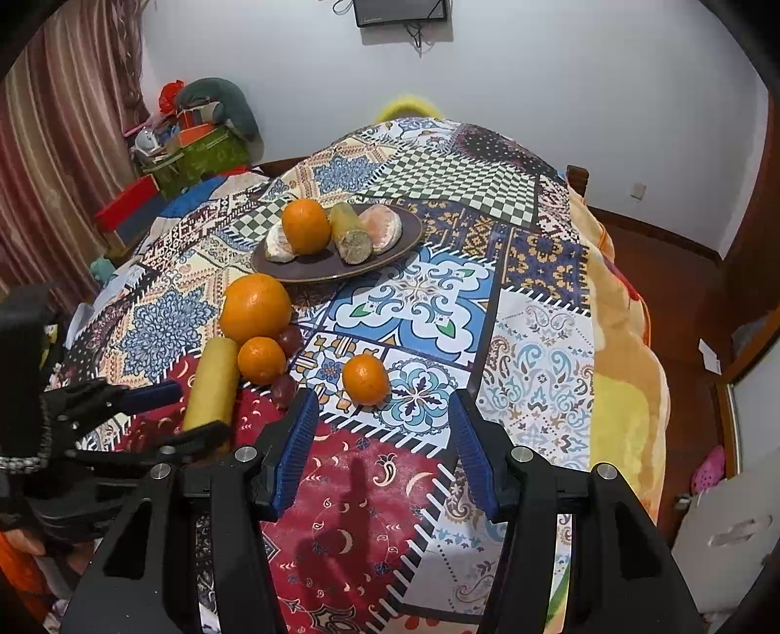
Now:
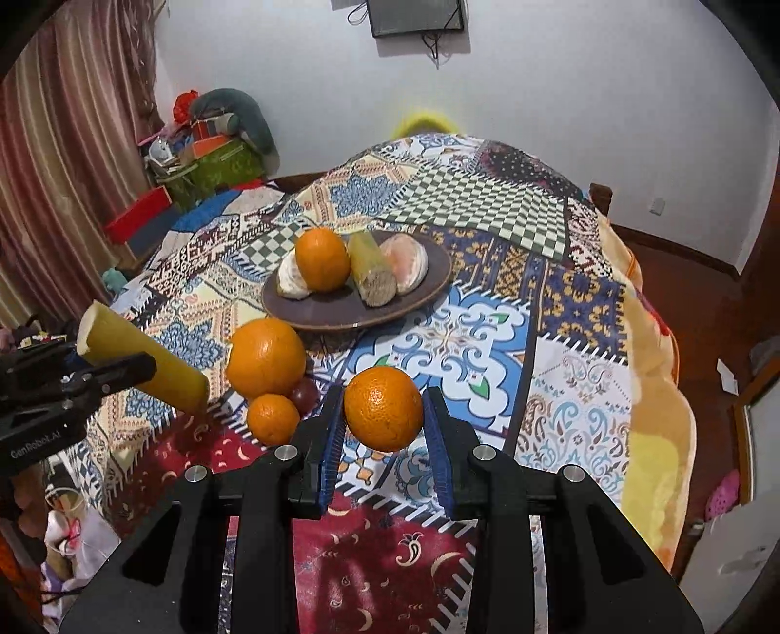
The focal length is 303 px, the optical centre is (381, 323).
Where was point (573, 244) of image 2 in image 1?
[541, 214]
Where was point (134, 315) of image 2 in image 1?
[129, 291]
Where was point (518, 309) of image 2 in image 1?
[483, 265]
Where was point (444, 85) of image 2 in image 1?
[427, 72]
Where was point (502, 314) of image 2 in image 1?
[469, 269]
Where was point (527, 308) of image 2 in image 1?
[492, 265]
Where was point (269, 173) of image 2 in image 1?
[253, 160]
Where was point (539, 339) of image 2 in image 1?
[503, 291]
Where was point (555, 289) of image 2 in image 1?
[520, 251]
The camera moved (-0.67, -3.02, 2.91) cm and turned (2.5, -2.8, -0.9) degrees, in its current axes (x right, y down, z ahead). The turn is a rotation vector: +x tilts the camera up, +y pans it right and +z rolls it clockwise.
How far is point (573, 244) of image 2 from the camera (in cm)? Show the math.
In image 1: (541, 214)
Lens distortion: too large to triangulate
Depth by eye ≈ 32.1 cm
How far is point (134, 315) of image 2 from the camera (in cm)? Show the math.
In image 1: (129, 291)
Lens distortion: too large to triangulate
Depth by eye ≈ 36.6 cm
